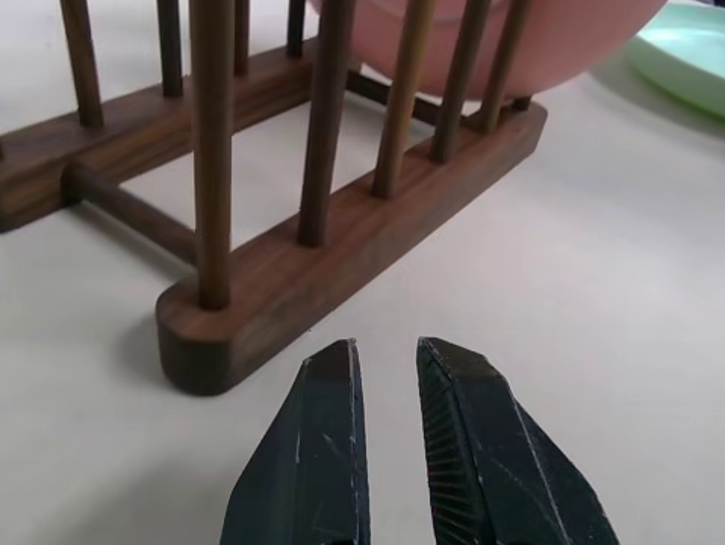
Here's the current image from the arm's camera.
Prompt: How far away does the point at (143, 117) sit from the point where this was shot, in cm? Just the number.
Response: 22.4

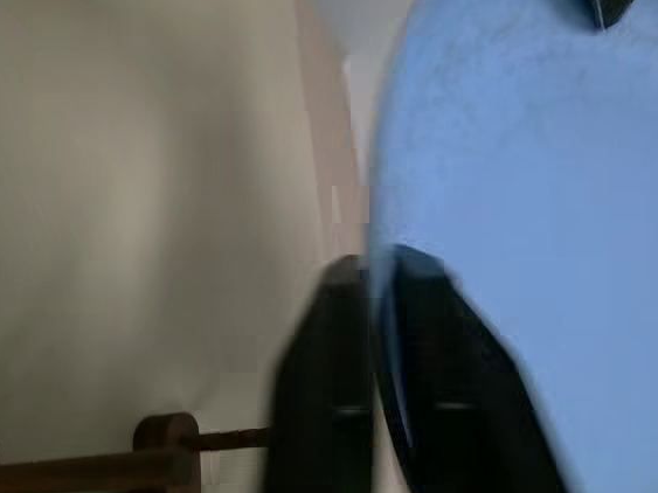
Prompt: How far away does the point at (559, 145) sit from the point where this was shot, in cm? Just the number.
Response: 13.4

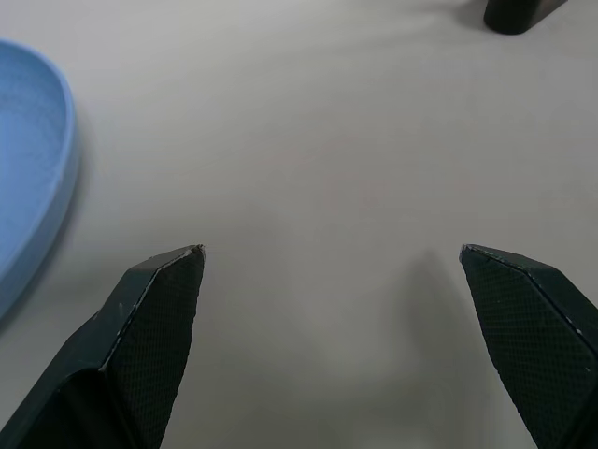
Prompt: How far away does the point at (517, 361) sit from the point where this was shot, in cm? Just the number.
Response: 7.6

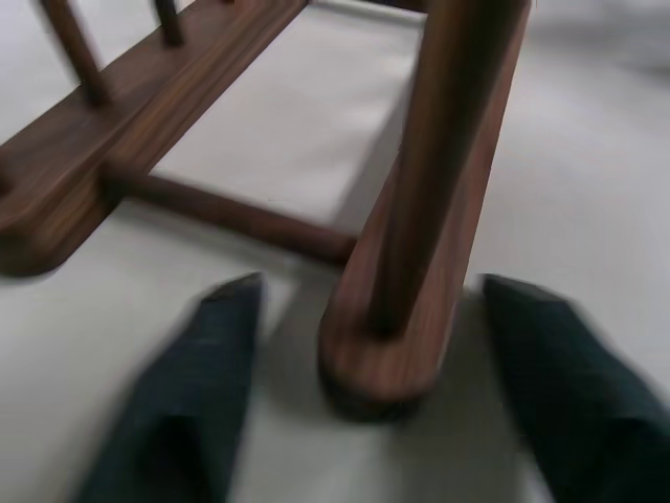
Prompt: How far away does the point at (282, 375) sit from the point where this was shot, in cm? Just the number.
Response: 9.0

